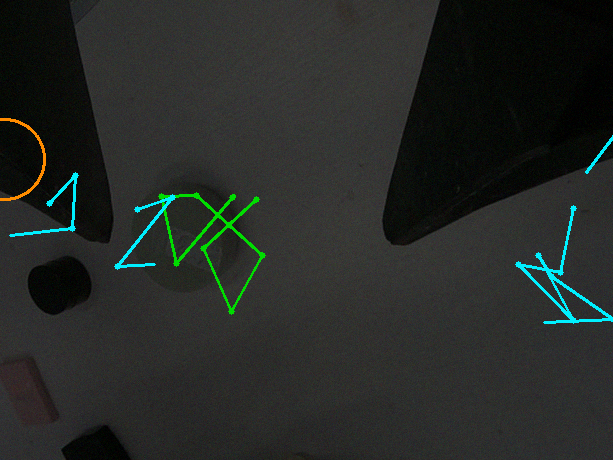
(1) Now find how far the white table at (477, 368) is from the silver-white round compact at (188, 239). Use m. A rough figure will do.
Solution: It comes to 0.21 meters.
